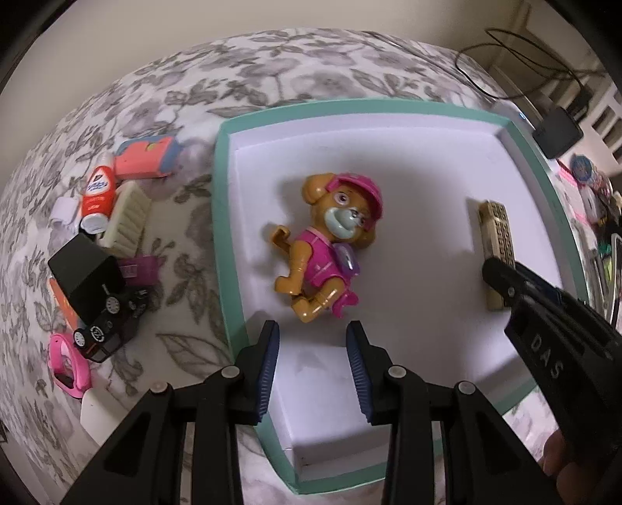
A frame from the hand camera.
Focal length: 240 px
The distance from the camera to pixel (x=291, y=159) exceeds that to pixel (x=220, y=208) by 27 millimetres.
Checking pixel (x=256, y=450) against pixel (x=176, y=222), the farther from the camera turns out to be pixel (x=176, y=222).
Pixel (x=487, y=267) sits 126 millimetres from the camera.
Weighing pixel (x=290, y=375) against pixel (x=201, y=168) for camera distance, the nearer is pixel (x=290, y=375).
